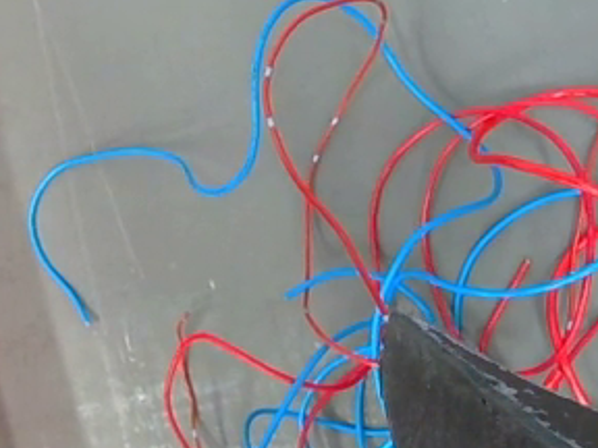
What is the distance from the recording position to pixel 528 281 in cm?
26.3

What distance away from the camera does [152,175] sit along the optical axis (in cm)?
30.1

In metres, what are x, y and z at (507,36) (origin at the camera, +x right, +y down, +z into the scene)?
(0.063, -0.058, 0.264)

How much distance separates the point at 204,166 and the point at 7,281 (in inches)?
3.94

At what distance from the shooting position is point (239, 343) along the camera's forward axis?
29.1 cm

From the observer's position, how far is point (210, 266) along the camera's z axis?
29.5cm

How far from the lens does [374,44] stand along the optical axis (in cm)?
27.6

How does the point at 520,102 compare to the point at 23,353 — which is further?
the point at 23,353

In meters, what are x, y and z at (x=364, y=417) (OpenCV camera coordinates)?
(0.021, 0.065, 0.278)

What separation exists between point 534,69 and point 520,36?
0.44 inches

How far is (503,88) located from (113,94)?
14.0cm

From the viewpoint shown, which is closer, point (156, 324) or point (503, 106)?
point (503, 106)

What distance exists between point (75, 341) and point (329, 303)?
0.104m

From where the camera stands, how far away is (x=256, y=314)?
289 millimetres

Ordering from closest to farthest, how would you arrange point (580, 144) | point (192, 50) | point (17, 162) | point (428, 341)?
point (428, 341)
point (580, 144)
point (192, 50)
point (17, 162)

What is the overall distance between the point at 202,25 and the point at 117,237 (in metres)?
0.086

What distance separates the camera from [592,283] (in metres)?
0.257

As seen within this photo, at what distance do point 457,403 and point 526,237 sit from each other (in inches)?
6.11

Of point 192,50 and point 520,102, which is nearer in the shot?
point 520,102

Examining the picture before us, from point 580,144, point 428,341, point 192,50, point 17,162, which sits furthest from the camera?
point 17,162

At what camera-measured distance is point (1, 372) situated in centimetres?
32.3

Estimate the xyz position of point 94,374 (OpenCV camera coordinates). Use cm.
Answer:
(-8.0, 5.9, 31.0)

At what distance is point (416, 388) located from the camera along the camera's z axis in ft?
0.439
